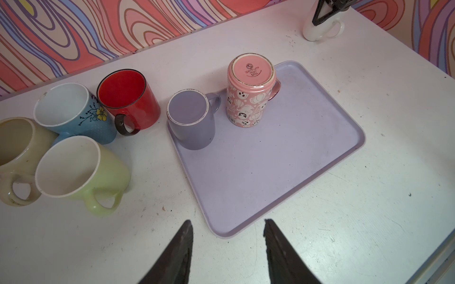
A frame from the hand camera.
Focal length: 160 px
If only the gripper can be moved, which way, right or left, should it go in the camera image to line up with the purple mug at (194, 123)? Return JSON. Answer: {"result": "left"}
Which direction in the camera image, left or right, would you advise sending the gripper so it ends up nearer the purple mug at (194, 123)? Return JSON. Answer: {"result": "left"}
